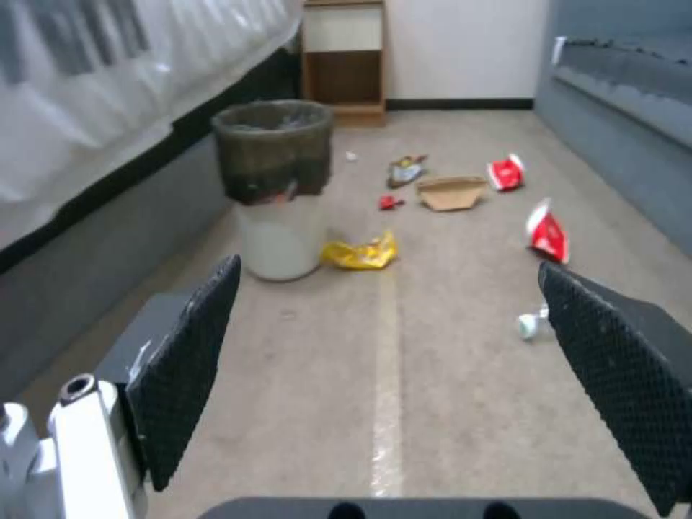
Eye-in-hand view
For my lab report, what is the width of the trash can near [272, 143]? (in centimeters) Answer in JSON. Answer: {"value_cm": 20.0}
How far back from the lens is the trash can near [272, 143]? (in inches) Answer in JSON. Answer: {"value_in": 25.4}
